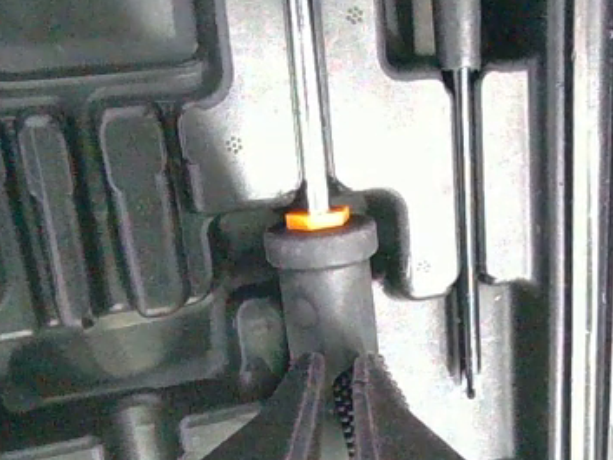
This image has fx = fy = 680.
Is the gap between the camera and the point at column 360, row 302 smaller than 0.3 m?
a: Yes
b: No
a
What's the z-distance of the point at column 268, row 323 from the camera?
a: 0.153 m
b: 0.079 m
a
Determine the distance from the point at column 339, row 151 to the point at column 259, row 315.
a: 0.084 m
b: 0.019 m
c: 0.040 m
c
